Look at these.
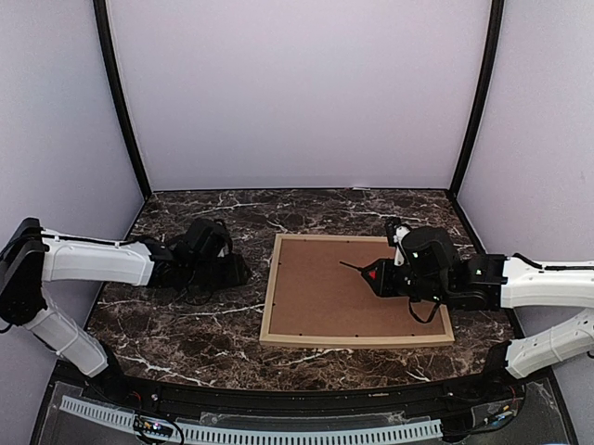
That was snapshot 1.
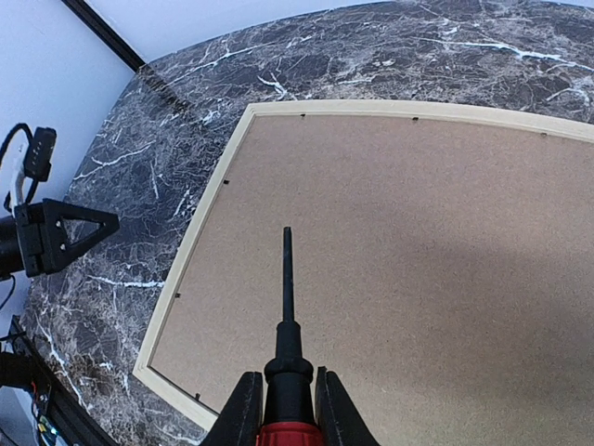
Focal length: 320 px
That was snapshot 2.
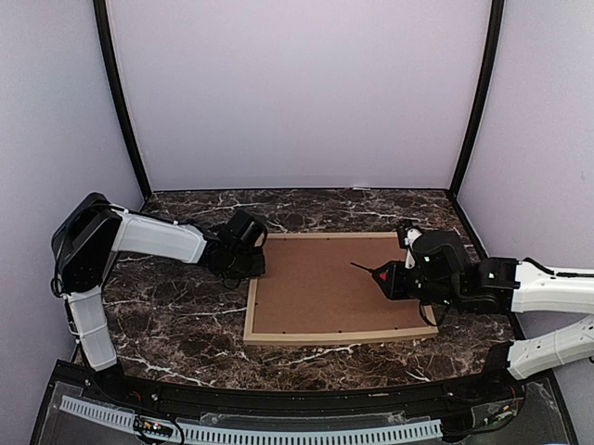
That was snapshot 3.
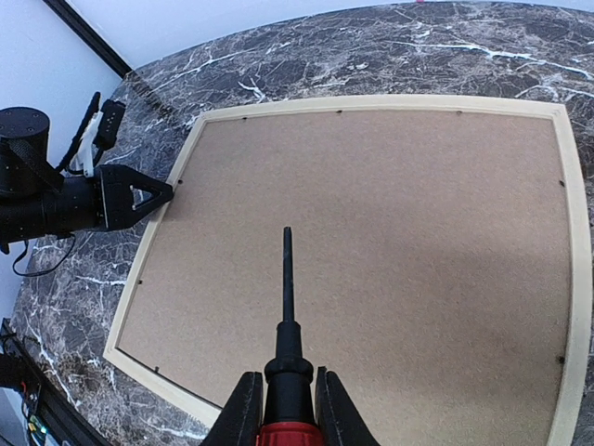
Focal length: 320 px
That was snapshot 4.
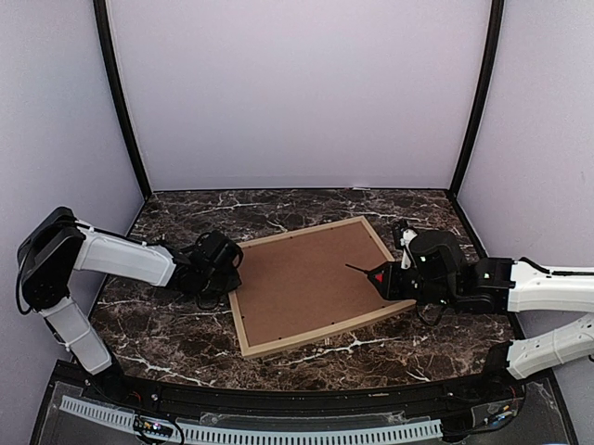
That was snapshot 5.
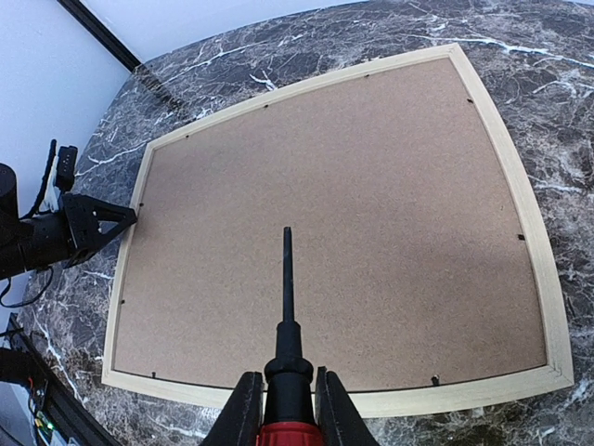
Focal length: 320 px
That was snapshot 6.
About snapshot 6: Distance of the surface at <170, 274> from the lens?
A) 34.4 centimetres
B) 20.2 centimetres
A

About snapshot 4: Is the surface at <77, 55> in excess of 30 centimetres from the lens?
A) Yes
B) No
A

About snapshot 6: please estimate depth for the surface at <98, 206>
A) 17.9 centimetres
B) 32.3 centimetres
B

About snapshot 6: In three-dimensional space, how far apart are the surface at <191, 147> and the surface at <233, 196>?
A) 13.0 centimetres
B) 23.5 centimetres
A

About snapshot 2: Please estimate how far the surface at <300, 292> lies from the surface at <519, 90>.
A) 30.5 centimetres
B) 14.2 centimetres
A

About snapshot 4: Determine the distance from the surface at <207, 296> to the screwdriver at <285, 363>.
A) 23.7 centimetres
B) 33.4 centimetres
A

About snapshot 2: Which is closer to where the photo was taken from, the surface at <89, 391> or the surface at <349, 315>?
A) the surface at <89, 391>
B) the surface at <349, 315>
B

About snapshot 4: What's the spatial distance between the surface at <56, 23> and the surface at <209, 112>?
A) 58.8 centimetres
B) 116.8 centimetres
A

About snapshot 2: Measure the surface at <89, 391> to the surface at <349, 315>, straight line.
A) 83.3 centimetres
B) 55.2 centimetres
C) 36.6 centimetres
C

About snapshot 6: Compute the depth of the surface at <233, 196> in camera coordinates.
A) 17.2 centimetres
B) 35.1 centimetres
B

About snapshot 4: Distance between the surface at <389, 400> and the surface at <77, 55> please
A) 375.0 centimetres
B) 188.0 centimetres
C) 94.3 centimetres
C

